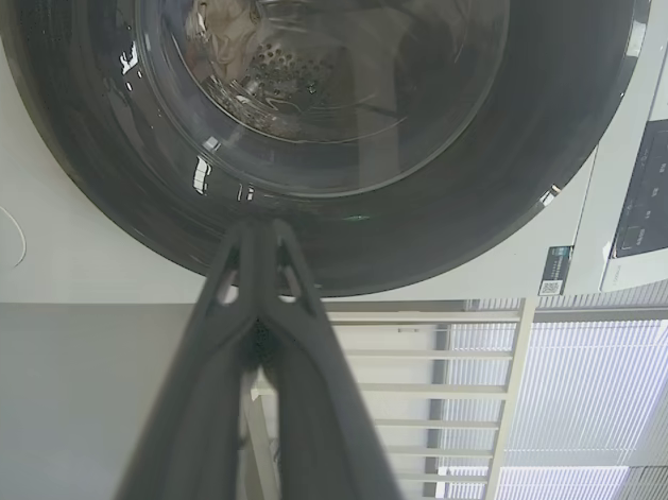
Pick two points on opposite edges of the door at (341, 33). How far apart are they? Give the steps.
True size ≈ 47.0 cm
Edge pixels: (1, 33), (630, 33)
Size in the image = 630 − 1 = 629 px
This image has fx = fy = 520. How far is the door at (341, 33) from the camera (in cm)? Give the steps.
Depth = focal length × true size ÷ size in the image = 520 × 47.0 ÷ 629 = 38.9 cm
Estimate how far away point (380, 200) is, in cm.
47.0
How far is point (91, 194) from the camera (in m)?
0.47
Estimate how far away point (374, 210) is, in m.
0.47
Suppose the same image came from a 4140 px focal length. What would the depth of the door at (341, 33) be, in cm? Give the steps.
Depth = focal length × true size ÷ size in the image = 4140 × 47.0 ÷ 629 = 309.3 cm
